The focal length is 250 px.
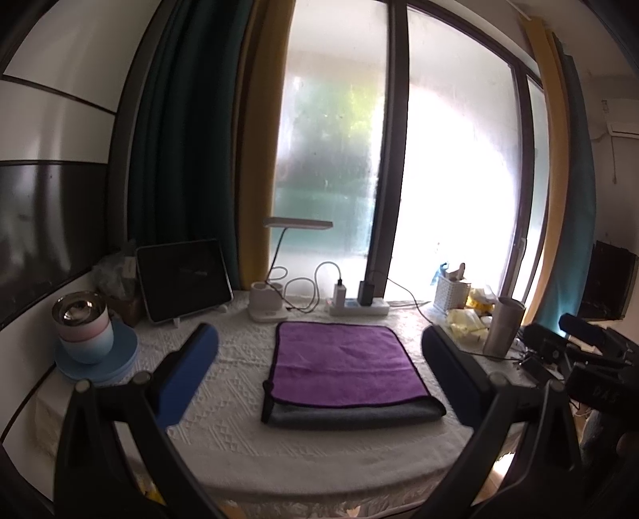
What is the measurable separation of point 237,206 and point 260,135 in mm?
204

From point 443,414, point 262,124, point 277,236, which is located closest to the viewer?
point 443,414

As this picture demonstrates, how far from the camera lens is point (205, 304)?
577 millimetres

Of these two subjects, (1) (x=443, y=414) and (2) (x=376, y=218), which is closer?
(1) (x=443, y=414)

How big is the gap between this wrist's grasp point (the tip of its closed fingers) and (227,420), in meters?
0.289

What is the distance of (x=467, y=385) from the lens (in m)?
0.066

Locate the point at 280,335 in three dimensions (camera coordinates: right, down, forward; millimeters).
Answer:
(-85, 177, 541)

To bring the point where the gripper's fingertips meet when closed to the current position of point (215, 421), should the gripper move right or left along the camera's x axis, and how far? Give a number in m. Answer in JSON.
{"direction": "left", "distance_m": 0.150}

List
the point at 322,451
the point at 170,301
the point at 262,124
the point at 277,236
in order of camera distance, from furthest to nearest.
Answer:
1. the point at 277,236
2. the point at 262,124
3. the point at 170,301
4. the point at 322,451

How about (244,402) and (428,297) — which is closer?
(244,402)

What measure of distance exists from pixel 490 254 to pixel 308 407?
1100mm

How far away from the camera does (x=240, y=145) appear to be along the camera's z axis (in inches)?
22.85

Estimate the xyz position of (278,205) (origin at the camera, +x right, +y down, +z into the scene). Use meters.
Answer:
(-0.132, -0.184, 0.816)

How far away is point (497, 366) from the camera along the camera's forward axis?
43.2 cm

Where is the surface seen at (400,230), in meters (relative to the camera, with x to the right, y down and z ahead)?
(0.311, -0.107, 0.873)

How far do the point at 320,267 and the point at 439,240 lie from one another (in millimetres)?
498

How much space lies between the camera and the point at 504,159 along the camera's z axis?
847 millimetres

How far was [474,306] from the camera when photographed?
0.708 meters

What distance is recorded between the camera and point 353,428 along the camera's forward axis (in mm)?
303

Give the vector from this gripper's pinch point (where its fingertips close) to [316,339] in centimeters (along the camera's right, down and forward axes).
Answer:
(-0.2, 15.1, 41.2)

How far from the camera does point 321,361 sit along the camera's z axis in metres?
0.465

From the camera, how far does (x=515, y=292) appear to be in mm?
1056

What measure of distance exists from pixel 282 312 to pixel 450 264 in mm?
582

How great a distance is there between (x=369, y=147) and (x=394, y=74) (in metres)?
0.329

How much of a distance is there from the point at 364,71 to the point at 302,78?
9.36 inches

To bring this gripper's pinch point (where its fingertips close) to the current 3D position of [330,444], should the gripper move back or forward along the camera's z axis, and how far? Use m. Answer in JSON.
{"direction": "forward", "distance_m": 0.142}
